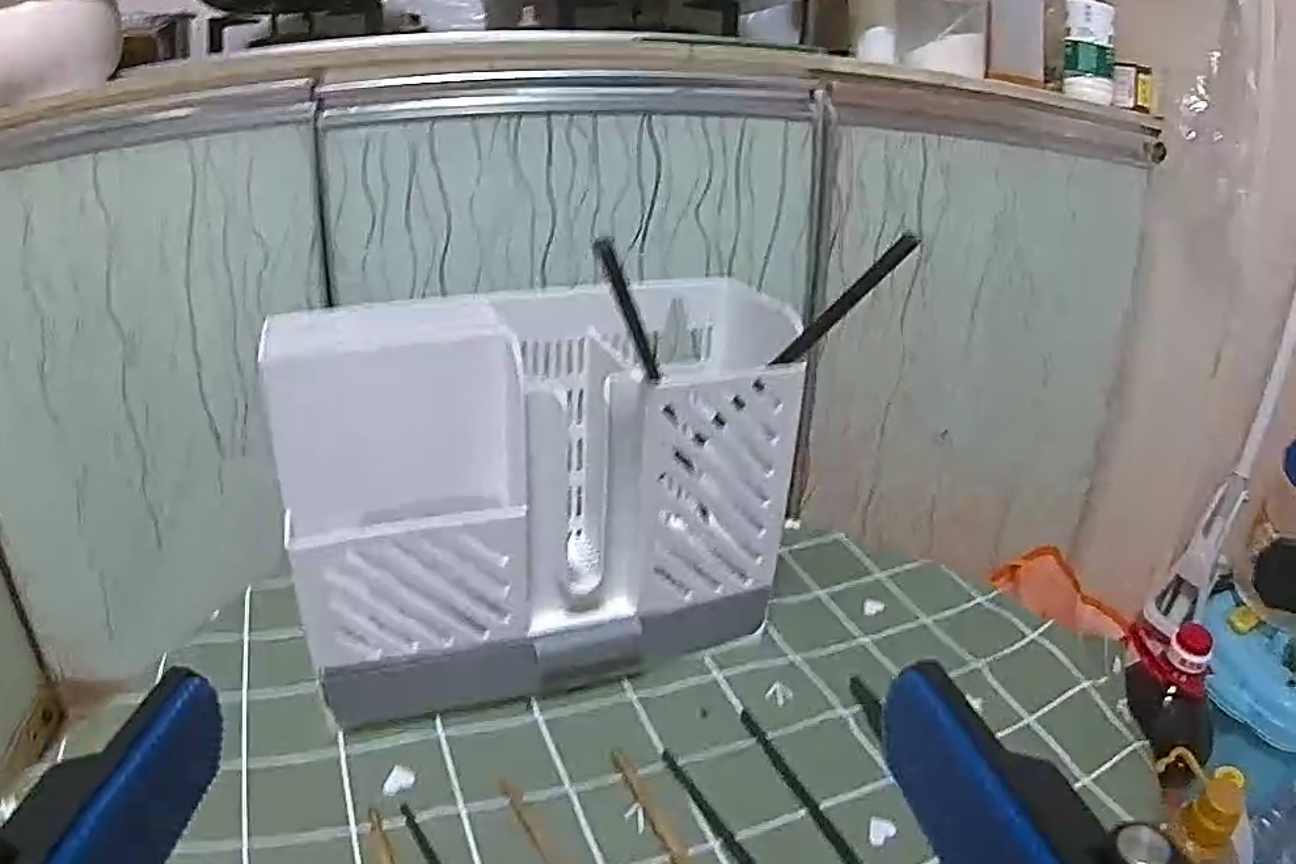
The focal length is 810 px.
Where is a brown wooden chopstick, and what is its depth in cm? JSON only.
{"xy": [383, 855], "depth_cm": 30.1}
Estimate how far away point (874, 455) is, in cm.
79.8
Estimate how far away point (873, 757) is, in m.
0.346
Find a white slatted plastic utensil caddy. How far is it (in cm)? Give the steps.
Location: (506, 517)
Edge pixels: (285, 523), (794, 460)
Size in the image = sqrt((794 - 285)**2 + (523 - 460)**2) = 513 px
Real size ~ 23.8 cm
Distance from the camera = focal length * real size / size in the image = 810 * 23.8 / 513 = 37.6 cm
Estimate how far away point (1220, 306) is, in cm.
62.1
